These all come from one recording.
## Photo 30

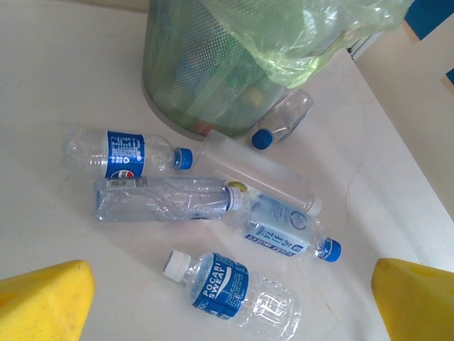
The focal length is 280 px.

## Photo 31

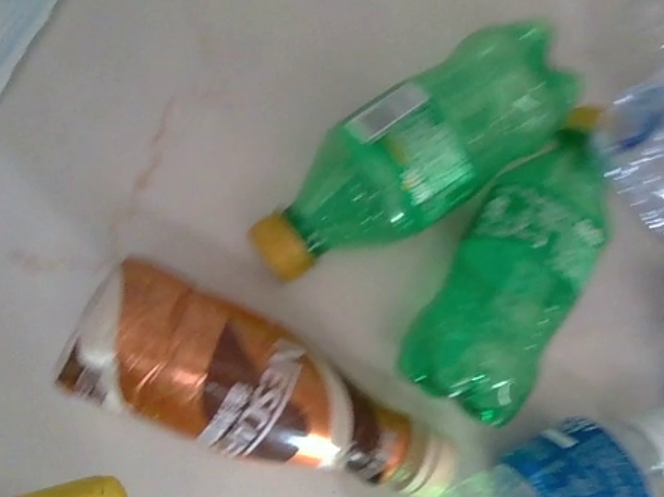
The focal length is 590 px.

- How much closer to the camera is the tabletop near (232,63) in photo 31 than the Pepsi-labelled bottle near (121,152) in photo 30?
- 4.2 centimeters
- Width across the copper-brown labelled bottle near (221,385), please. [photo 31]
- 5.1 centimeters
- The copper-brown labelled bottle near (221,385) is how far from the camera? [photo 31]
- 21.0 centimeters
